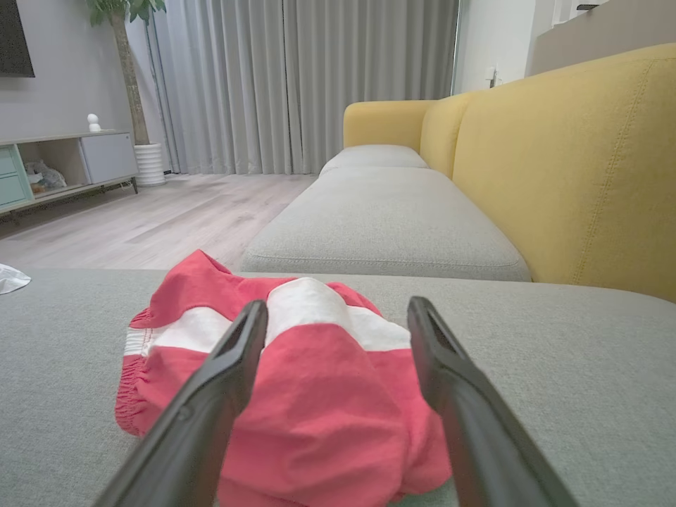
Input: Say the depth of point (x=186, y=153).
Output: 3.76 metres
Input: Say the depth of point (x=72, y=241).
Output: 1.79 metres
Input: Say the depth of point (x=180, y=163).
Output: 3.82 metres
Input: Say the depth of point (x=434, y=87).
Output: 3.35 metres
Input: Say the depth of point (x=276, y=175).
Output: 3.58 metres
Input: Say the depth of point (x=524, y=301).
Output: 0.40 metres
